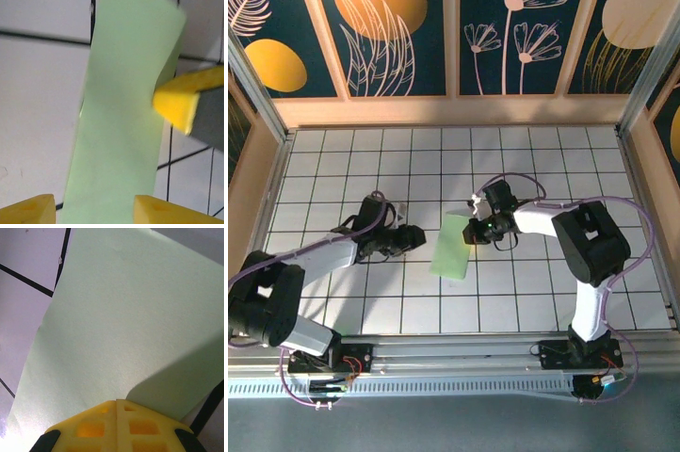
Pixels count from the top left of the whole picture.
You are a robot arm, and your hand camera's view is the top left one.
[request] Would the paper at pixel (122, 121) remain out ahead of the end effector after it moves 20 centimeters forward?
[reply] no
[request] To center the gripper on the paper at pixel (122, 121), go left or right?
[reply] right
